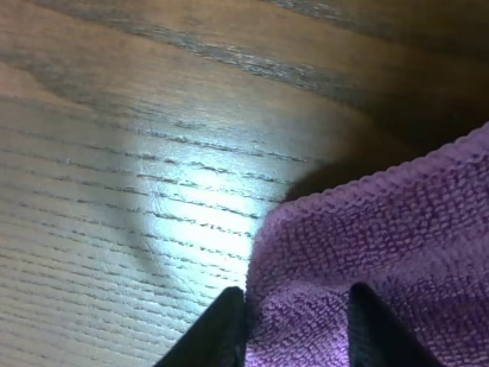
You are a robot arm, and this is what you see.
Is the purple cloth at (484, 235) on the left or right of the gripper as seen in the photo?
Hmm, right.
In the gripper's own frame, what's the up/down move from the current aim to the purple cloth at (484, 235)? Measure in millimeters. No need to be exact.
Roughly 25 millimetres up.
